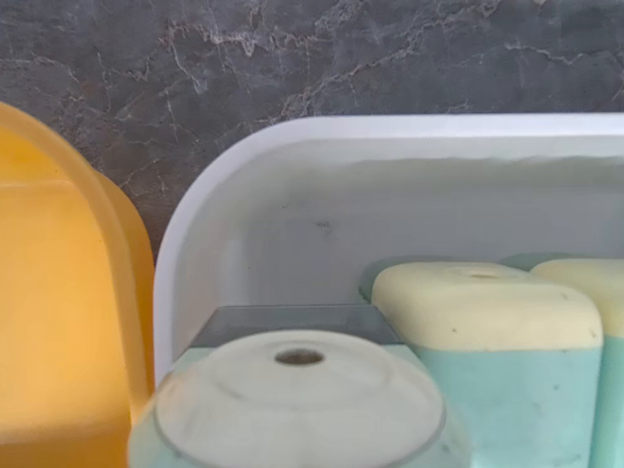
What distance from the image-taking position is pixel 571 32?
193 millimetres

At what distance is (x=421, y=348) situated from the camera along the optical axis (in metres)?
0.110

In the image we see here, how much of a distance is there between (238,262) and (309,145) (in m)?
0.073

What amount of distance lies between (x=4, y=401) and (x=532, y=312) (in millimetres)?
202

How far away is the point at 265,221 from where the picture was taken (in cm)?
17.9

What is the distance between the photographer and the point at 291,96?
18.2cm

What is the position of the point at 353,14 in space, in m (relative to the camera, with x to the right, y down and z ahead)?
(0.017, -0.085, 0.183)

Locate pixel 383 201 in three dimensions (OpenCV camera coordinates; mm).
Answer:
(30, -12, 184)

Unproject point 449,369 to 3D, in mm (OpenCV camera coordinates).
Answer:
(35, 33, 109)

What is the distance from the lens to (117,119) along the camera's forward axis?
0.175 metres

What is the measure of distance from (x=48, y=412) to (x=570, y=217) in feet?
0.786

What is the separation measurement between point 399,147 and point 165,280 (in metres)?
0.077

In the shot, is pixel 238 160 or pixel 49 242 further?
pixel 49 242

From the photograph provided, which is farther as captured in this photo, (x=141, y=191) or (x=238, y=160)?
(x=141, y=191)

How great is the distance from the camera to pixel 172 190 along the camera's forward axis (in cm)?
17.8

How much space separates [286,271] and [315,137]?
76 millimetres

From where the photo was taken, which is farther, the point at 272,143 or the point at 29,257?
the point at 29,257

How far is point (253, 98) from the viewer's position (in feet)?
0.593

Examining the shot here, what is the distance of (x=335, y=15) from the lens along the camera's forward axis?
0.183m

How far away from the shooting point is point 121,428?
0.575ft

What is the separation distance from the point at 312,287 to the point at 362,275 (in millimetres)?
22
